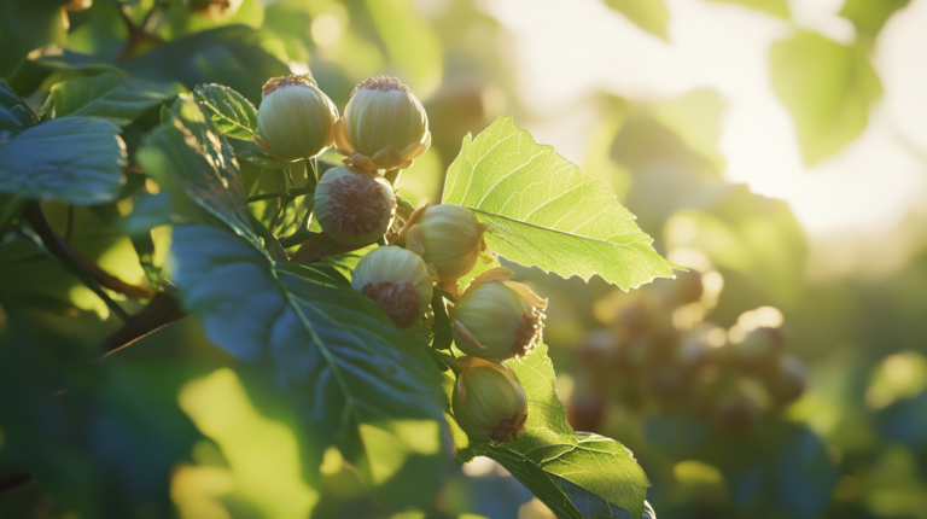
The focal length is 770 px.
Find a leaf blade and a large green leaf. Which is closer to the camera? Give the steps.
Leaf blade: at (548, 209), depth ~ 17.7 cm
Large green leaf: at (296, 319), depth ~ 12.9 cm
Depths: 12.9 < 17.7
Answer: large green leaf
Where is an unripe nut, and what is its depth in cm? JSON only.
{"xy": [497, 316], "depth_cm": 15.3}
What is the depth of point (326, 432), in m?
0.120
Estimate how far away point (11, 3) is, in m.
0.237
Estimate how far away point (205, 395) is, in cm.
25.2
